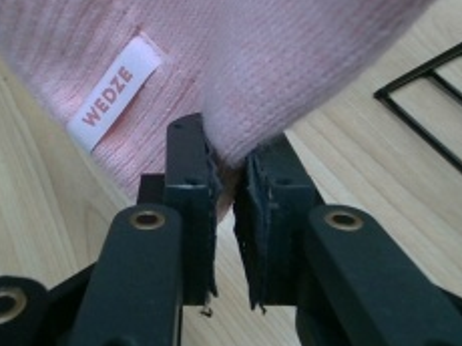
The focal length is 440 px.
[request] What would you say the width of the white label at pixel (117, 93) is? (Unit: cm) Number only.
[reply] 1.2
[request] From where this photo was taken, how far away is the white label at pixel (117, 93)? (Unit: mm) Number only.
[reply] 130
